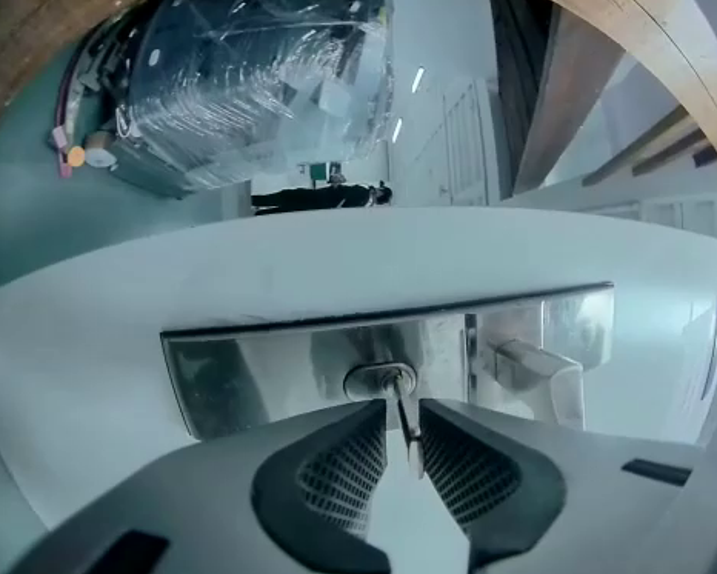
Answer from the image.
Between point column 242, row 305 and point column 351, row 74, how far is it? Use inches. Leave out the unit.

27.1

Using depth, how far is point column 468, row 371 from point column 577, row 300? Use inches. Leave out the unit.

4.0

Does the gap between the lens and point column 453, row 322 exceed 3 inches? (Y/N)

Y.

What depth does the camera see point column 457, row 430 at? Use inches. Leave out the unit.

2.8

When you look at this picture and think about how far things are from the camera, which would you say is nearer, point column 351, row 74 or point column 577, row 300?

point column 577, row 300

